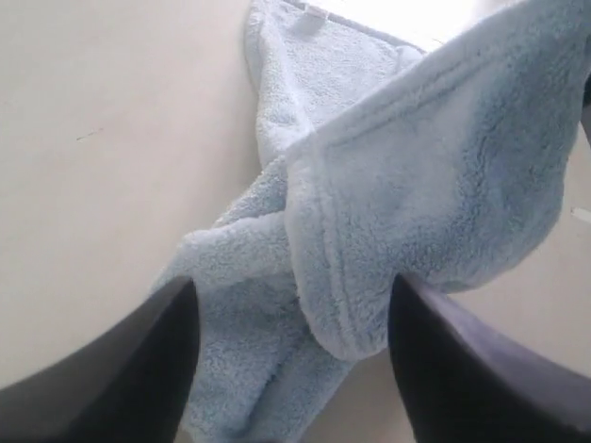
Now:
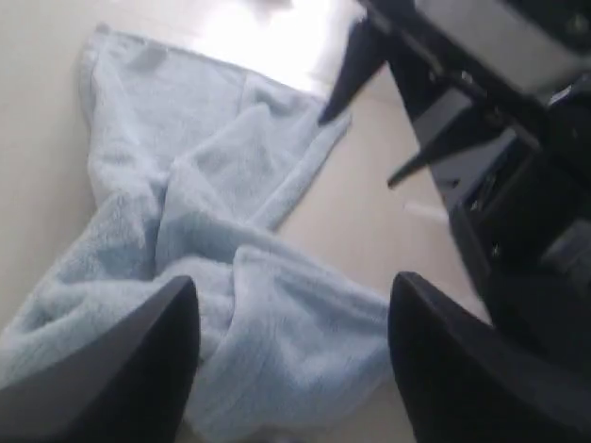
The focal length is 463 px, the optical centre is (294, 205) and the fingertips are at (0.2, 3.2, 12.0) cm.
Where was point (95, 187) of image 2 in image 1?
[261, 147]
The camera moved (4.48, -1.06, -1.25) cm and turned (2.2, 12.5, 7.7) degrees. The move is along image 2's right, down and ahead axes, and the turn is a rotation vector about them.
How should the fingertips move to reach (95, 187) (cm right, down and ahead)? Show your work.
In image 1: (261, 147)
Lens distortion: small
Corrected for the turn = (261, 147) rotated by (-2.2, -12.5, -7.7) degrees = (150, 175)
Disparity in x = 150 - 95 = 55 px
Pixels from centre = 150 - 294 = -144 px
Depth = (focal length × move right - pixels from centre × move ahead) / disparity = (463 × 4.48 - (-144) × (-1.25)) / 55 = (2074.24 - 180) / 55 = 1894.24 / 55 = 34.4 cm
Right of the camera ≈ -14.6 cm
Down from the camera ≈ -1.3 cm
Offset = (right, down, depth) - fingertips = (-14.6, -1.3, 34.4) - (0.2, 3.2, 12.0) = (-14.8, -4.5, 22.4) cm
Is that point where the fingertips would close? no
